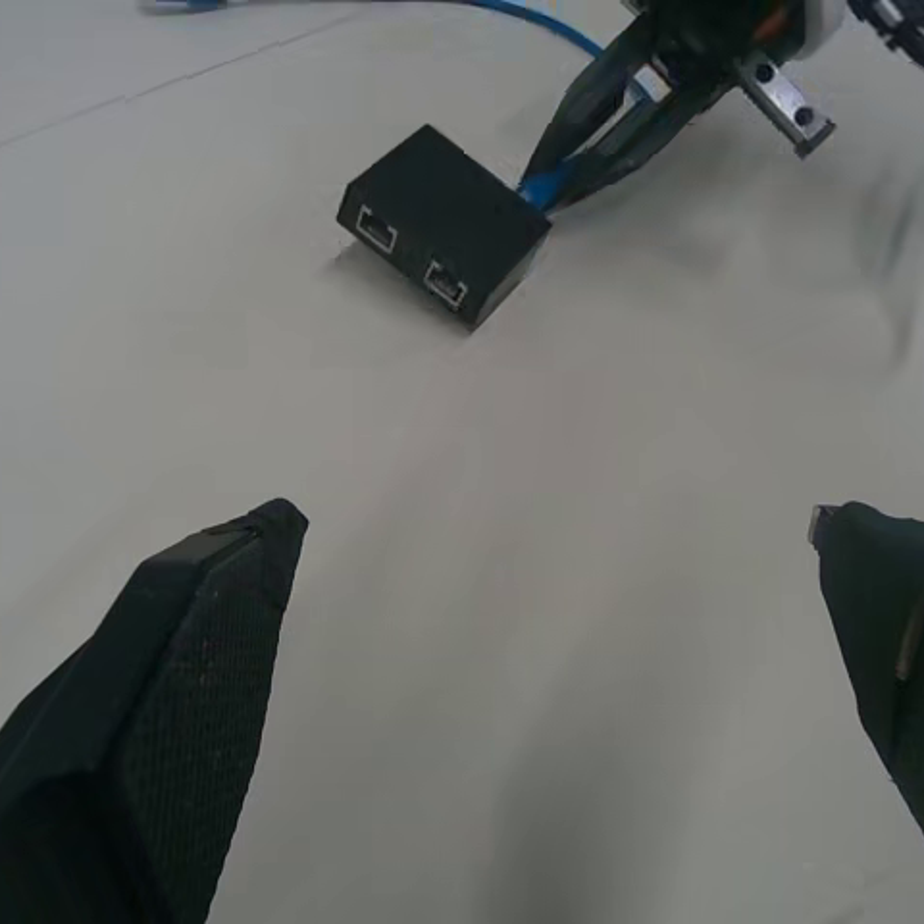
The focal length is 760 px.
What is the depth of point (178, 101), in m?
0.31
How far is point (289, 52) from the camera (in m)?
0.34
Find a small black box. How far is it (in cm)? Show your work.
Pixel: (428, 206)
Edges: (374, 166), (517, 280)
Apparent span = sqrt((517 - 374)**2 + (280 - 166)**2) = 183 px
Actual span ~ 5.9 cm
Distance = focal length * actual span / apparent span = 760 * 5.9 / 183 = 24.5 cm
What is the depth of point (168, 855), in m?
0.06
